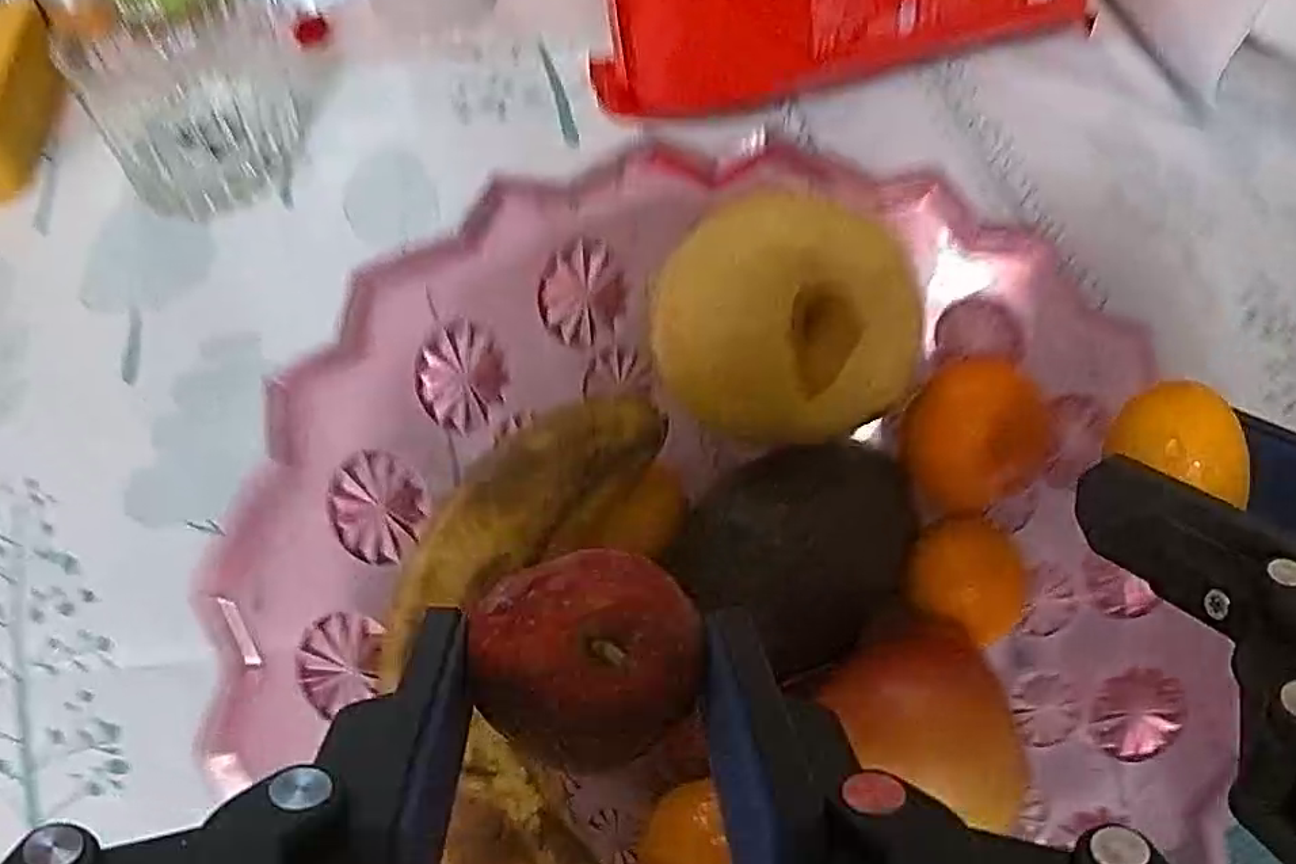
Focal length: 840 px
Operator: Would a gripper nudging the round orange at (980, 426) straight to the image's vertical midline push it right or left?
Robot: left
Operator: Wiping the photo from its left edge toward its right edge, which gets reached sooner, the round orange at (980, 426) or the dark red apple at (580, 653)?
Robot: the dark red apple
Operator: If the dark avocado-like fruit at (799, 543) and the dark red apple at (580, 653) were packed in a box in reverse order from how the photo shows them, which side would the dark avocado-like fruit at (799, 543) be on, left or right?
Robot: left
Operator: Starting at the camera, which would the arm touch after the shorter straight move, the round orange at (980, 426) or the dark red apple at (580, 653)?
Robot: the dark red apple
Operator: In pixel coordinates where y counts downward from the top row, which of the dark red apple at (580, 653) or the round orange at (980, 426) has the smaller y value?
Robot: the round orange
Operator: Suppose the dark red apple at (580, 653) and the round orange at (980, 426) were shifted, keeping their distances from the camera, so it looked straight through both. Which would be in front, the dark red apple at (580, 653) or the round orange at (980, 426)?
Robot: the dark red apple
